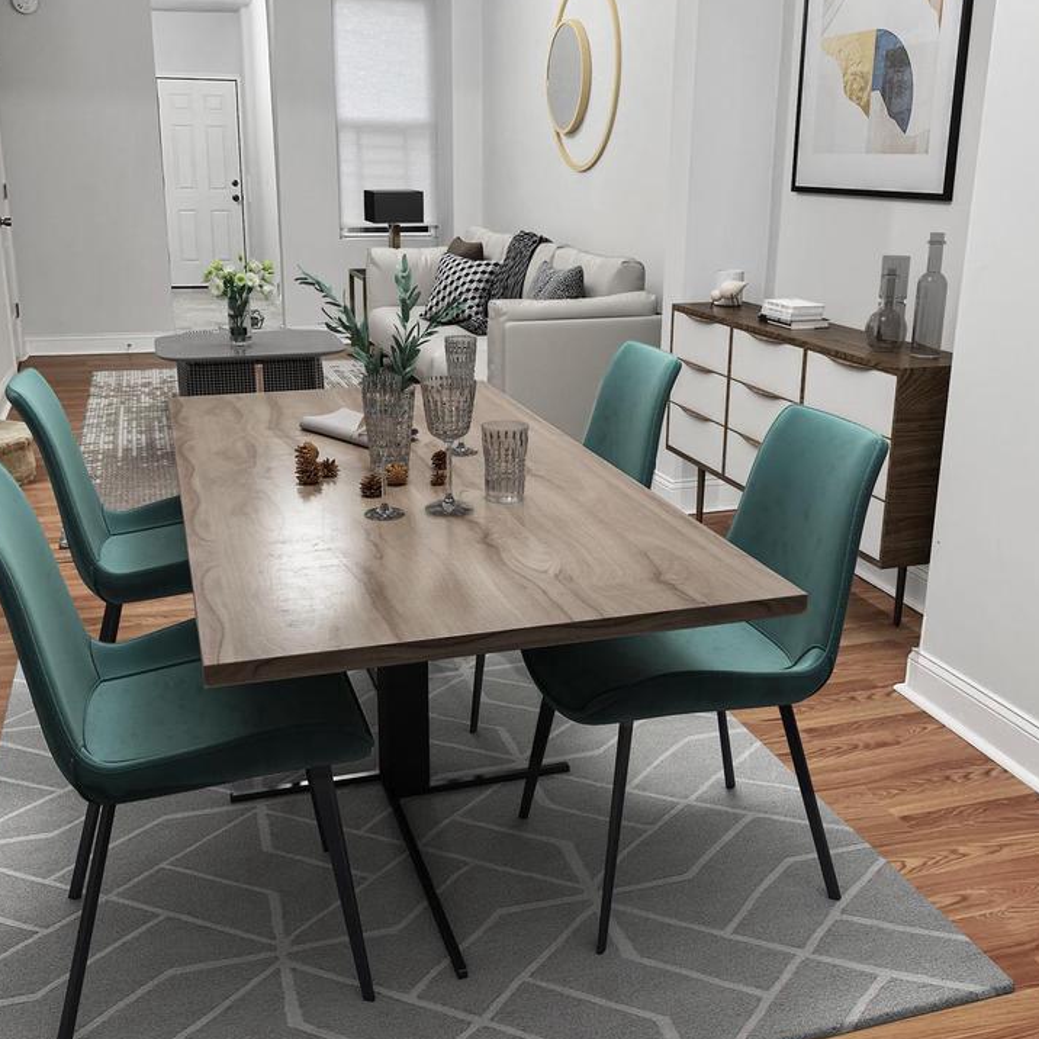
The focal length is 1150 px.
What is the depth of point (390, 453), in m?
2.289
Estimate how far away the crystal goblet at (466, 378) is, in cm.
252.7
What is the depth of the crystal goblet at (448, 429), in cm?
219.1
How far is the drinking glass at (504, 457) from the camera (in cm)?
215.8
